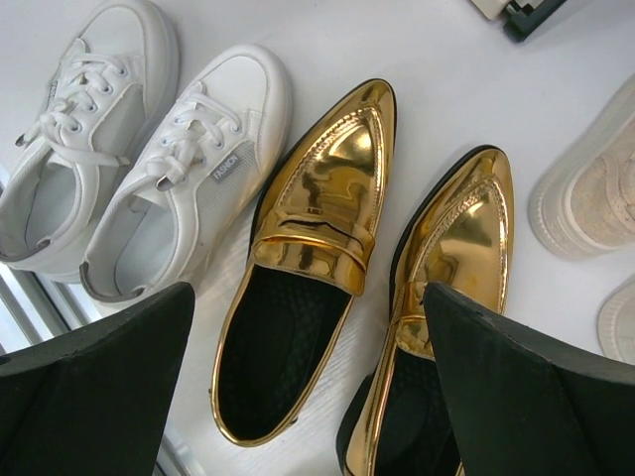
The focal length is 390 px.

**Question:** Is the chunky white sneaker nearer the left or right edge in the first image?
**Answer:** left

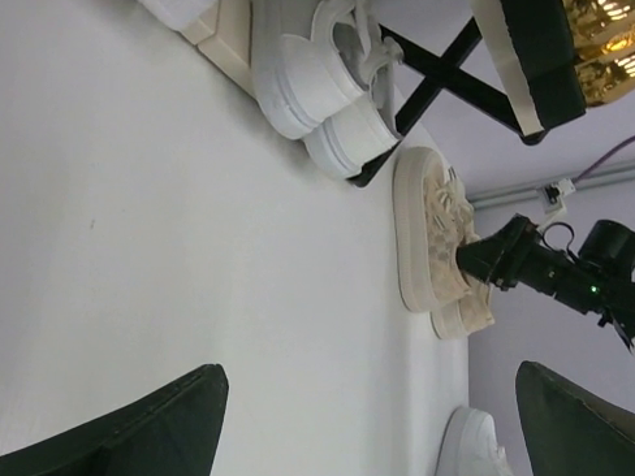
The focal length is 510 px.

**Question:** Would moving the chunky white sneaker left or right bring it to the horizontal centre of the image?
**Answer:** left

